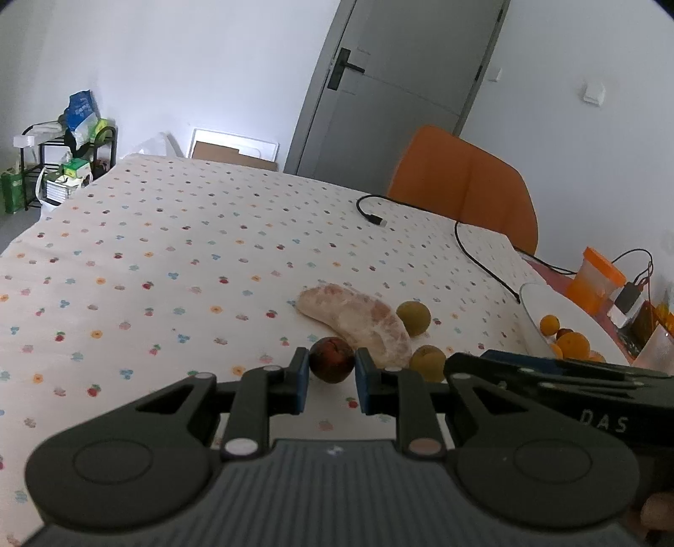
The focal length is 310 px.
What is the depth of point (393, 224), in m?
0.42
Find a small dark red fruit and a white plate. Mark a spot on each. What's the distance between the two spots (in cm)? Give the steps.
Small dark red fruit: pixel (331, 356), depth ~ 14.3 cm
White plate: pixel (541, 301), depth ~ 32.1 cm
Gap in the image plane ~ 25.3 cm
Depth gap = 32.1 - 14.3 = 17.8 cm
Total distance = sqrt(gap in the image plane**2 + depth gap**2) = sqrt(25.3**2 + 17.8**2) = 30.9 cm
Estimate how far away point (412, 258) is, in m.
0.35
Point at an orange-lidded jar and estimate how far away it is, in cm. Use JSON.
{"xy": [597, 278], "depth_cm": 39.2}
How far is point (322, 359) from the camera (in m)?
0.14
